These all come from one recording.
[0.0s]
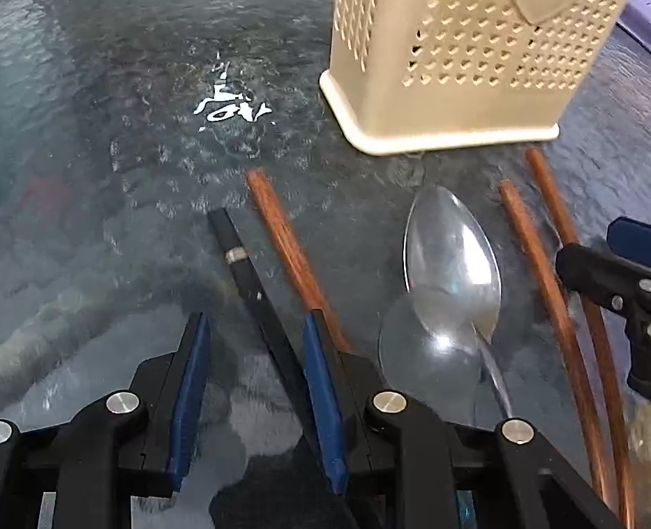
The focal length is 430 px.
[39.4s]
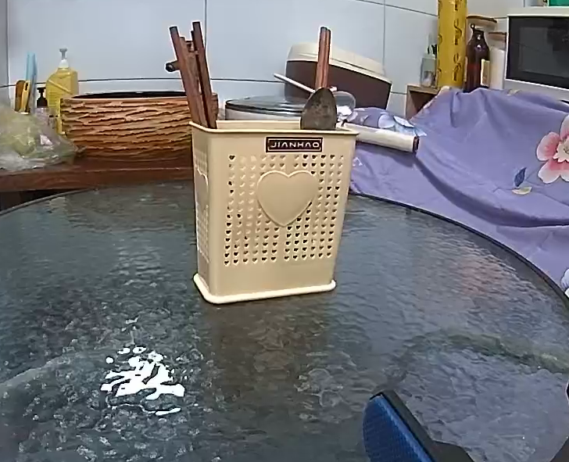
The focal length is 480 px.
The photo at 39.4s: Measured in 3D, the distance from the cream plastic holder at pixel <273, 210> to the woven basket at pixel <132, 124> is 65.5 centimetres.
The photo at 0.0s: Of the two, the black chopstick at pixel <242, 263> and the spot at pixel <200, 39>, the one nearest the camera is the black chopstick at pixel <242, 263>.
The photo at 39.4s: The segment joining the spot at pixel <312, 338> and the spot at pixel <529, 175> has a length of 84.7 centimetres.
